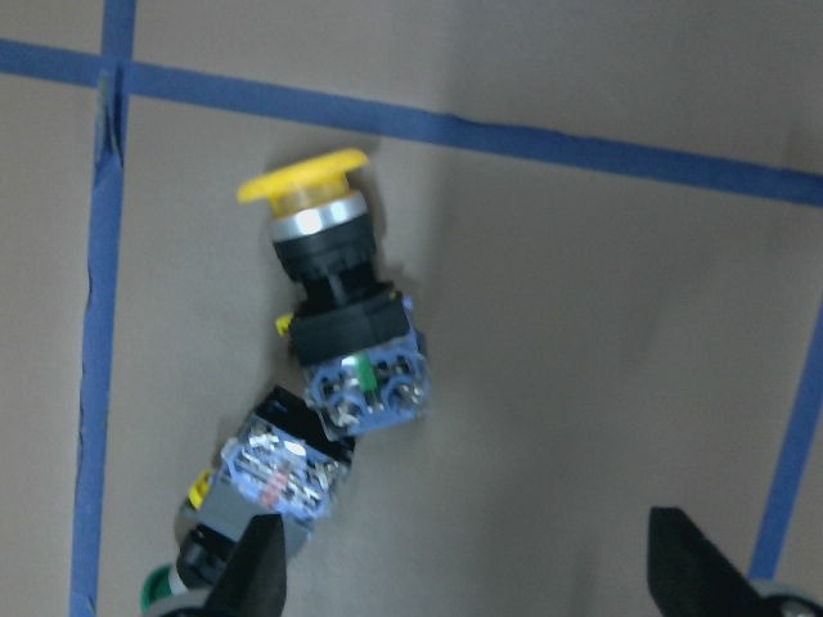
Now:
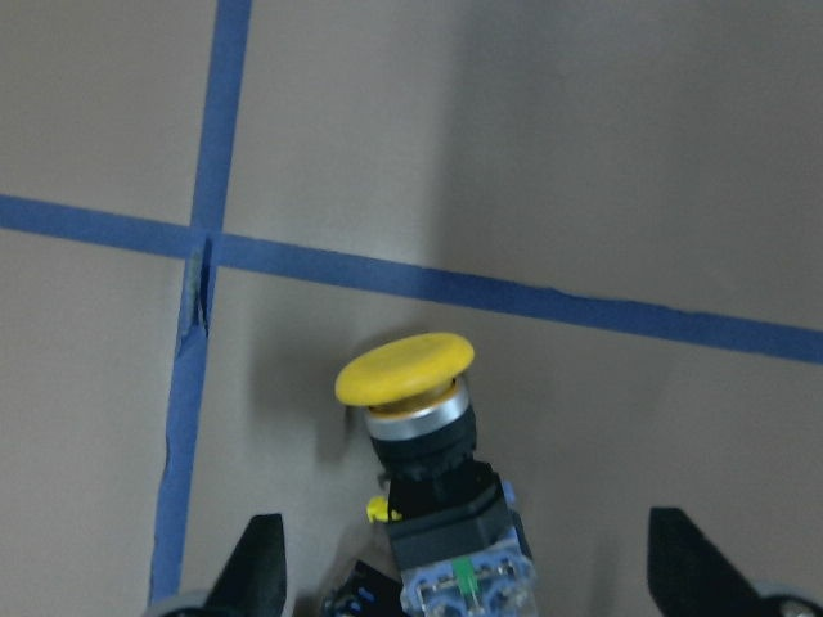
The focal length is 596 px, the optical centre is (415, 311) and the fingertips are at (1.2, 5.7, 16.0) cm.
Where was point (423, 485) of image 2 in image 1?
[321, 285]
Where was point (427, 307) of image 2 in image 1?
[335, 135]
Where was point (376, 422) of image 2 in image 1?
[275, 223]
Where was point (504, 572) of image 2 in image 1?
[401, 370]
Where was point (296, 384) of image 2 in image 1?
[211, 212]
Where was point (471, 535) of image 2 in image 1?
[368, 331]
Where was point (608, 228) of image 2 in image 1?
[506, 53]
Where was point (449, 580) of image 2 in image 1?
[349, 378]
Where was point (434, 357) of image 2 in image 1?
[328, 161]
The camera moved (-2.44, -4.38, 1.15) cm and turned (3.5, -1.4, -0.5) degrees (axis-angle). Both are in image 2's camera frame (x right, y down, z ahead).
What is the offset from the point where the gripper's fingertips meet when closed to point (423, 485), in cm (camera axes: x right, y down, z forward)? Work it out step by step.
Match in image 1: (321, 285)
Lens distortion: small
With the camera's turn undone = (321, 285) rotated by (-3.5, 1.4, 0.5) degrees = (336, 321)
Parallax in y = 321 − 485 = -164 px
Pixels from centre = 321 − 311 = 10 px
Depth = (focal length × move down − pixels from centre × move ahead) / parallax = (596 × (-4.38) − 10 × 1.15) / (-164) = (-2610.48 − 11.5) / (-164) = -2621.98 / (-164) = 16.0 cm
Right of the camera = (x − centre x) × depth / focal length = (423 − 415) × 16.0 / 596 = 0.2 cm
Down from the camera = (y − centre y) × depth / focal length = (485 − 311) × 16.0 / 596 = 4.7 cm
Offset = (right, down, depth) − fingertips = (0.2, 4.7, 16.0) − (1.2, 5.7, 16.0) = (-1.0, -1.0, 0.0) cm
Between the fingers? maybe
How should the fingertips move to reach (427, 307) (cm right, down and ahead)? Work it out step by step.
Match in image 1: (335, 135)
Lens distortion: small
With the camera's turn undone = (335, 135) rotated by (-3.5, 1.4, 0.5) degrees = (352, 174)
Parallax in y = 174 − 307 = -133 px
Pixels from centre = 174 − 311 = -137 px
Depth = (focal length × move down − pixels from centre × move ahead) / parallax = (596 × (-4.38) − (-137) × 1.15) / (-133) = (-2610.48 − (-157.55)) / (-133) = -2452.93 / (-133) = 18.4 cm
Right of the camera = (x − centre x) × depth / focal length = (427 − 415) × 18.4 / 596 = 0.4 cm
Down from the camera = (y − centre y) × depth / focal length = (307 − 311) × 18.4 / 596 = -0.1 cm
Offset = (right, down, depth) − fingertips = (0.4, -0.1, 18.4) − (1.2, 5.7, 16.0) = (-0.8, -5.8, 2.4) cm
Between the fingers? no
